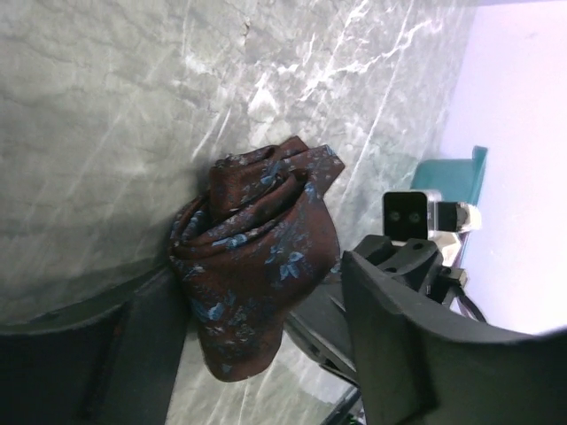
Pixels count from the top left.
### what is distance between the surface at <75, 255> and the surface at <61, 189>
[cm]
Approximately 2 centimeters.

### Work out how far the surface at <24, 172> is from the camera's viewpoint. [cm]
Looks like 9 centimeters.

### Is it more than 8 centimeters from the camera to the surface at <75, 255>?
Yes.

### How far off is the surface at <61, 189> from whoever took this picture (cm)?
I'd say 10 centimeters.

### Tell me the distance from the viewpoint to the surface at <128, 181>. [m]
Around 0.12 meters.

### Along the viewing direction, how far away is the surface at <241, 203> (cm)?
It's 13 centimeters away.

